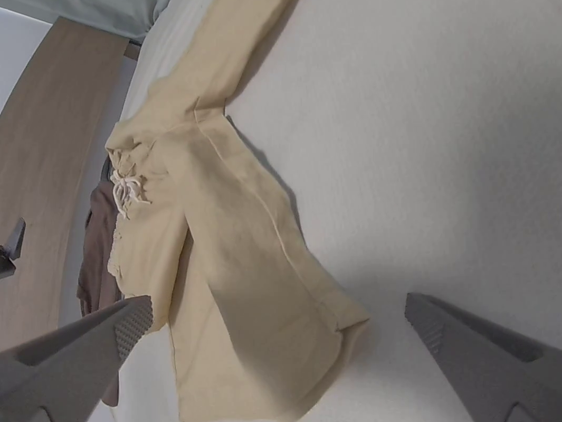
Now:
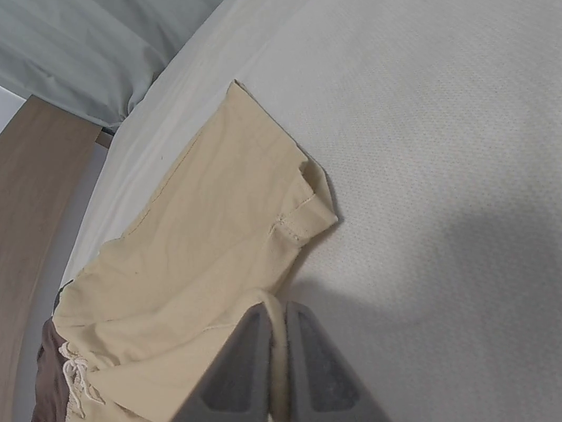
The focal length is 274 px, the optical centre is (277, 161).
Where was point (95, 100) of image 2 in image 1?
[121, 12]
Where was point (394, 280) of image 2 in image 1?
out of view
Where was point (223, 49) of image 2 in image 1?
out of view
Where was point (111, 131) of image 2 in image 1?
[138, 42]
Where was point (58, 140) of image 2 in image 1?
[89, 54]
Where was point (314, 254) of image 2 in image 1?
out of view
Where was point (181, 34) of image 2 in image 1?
out of view
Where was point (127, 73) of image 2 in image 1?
out of view
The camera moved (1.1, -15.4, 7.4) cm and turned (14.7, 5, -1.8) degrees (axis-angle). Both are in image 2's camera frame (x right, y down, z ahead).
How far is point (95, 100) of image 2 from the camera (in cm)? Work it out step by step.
Match in image 1: (121, 12)
Lens distortion: too large to triangulate
Estimated depth ≈ 111.4 cm
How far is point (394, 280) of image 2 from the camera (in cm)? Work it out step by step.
Match in image 1: out of view, so can't triangulate
Estimated depth ≈ 9.8 cm
